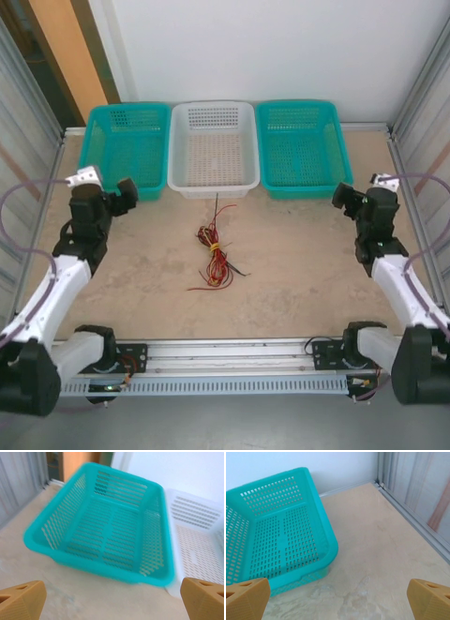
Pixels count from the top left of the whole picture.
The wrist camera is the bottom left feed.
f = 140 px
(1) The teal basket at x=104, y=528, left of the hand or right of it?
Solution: left
